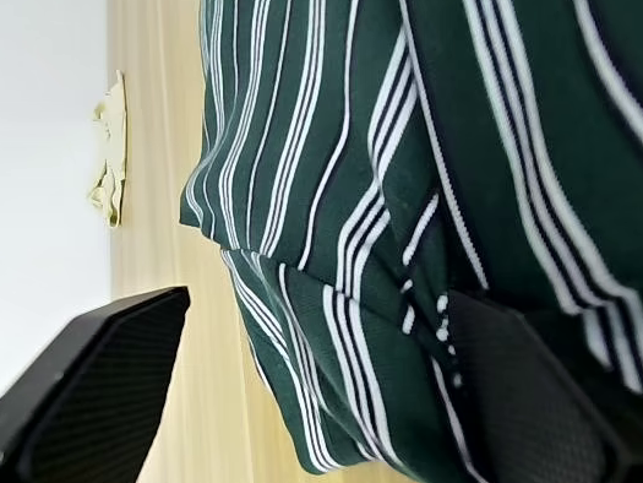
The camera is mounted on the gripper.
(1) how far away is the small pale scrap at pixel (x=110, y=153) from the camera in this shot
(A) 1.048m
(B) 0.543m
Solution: B
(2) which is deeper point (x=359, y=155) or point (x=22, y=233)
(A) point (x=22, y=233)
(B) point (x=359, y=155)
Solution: A
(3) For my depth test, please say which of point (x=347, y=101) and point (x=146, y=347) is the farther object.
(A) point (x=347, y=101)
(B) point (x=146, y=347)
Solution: A
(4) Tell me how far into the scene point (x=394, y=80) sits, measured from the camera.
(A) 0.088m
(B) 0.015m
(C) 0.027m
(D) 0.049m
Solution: A
